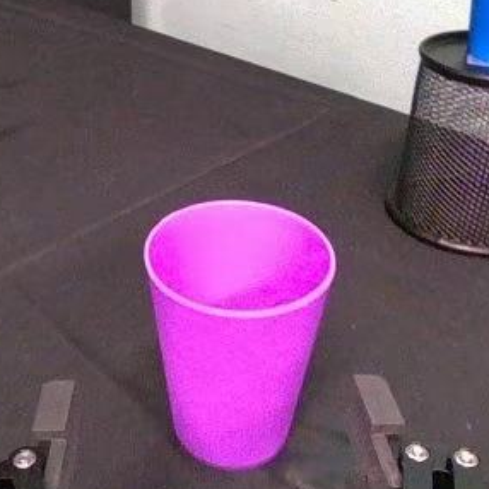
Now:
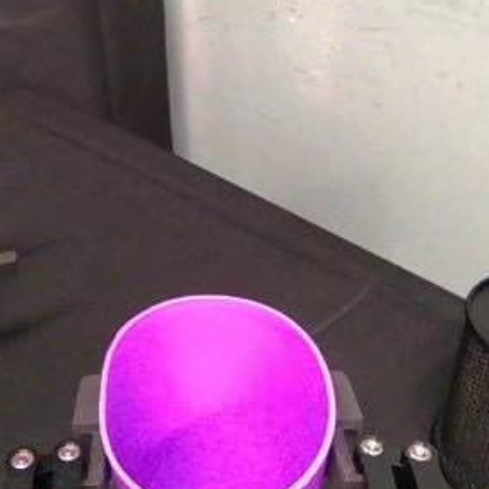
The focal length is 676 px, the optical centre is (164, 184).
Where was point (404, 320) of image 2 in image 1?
[360, 130]
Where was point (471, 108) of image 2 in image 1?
out of view
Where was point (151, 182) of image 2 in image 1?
[116, 42]
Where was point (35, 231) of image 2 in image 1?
[1, 73]
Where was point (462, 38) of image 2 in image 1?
out of view
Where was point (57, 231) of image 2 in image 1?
[23, 74]
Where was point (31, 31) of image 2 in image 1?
out of view
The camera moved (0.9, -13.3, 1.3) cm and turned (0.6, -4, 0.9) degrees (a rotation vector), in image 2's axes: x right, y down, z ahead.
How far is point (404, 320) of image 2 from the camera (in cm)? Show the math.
Same point in image 1: (360, 130)
Lens distortion: small
With the camera's turn undone = (360, 130) rotated by (-0.6, 4, -0.9) degrees = (411, 132)
Disparity in y = 132 - 320 = -188 px
Pixels from centre = 132 - 184 = -52 px
Depth = (focal length * move down - pixels from centre * move ahead) / disparity = (676 * (-13.3) - (-52) * 1.3) / (-188) = (-8990.8 - (-67.6)) / (-188) = -8923.2 / (-188) = 47.5 cm
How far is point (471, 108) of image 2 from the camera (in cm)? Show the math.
Same point in image 1: out of view, so can't triangulate
Depth by eye: about 72.3 cm
